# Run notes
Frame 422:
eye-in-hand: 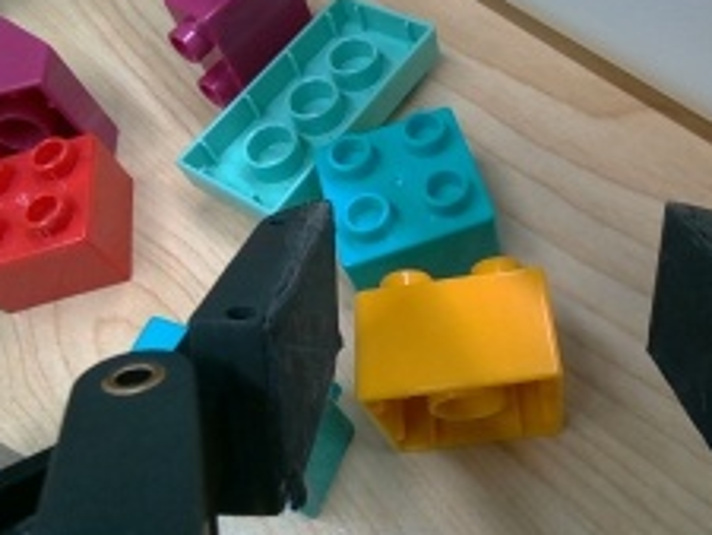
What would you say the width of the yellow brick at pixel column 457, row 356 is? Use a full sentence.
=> Side to side, the width of the yellow brick at pixel column 457, row 356 is about 3.2 cm.
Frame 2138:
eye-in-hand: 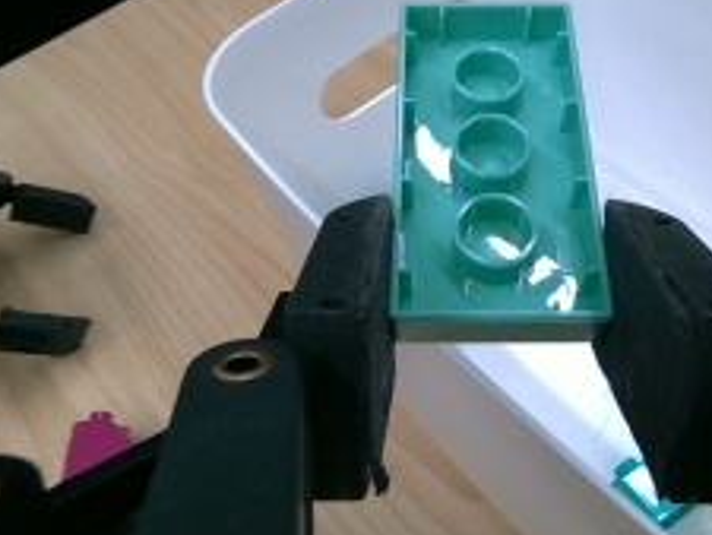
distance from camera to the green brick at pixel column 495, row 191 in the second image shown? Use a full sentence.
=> The camera sees the green brick at pixel column 495, row 191 in the second image shown at a depth of 11.2 cm.
